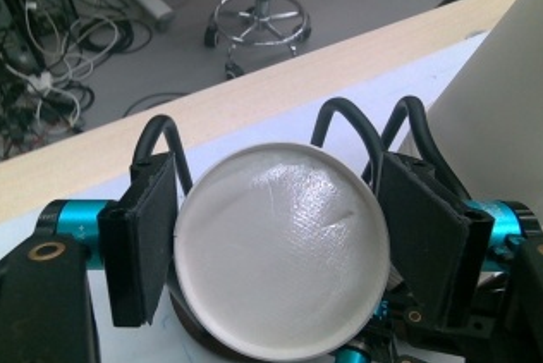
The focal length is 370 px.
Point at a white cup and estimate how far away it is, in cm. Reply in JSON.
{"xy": [280, 248], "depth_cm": 9.4}
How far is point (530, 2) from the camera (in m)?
0.110
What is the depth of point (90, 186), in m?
0.302
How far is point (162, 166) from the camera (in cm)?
9.5
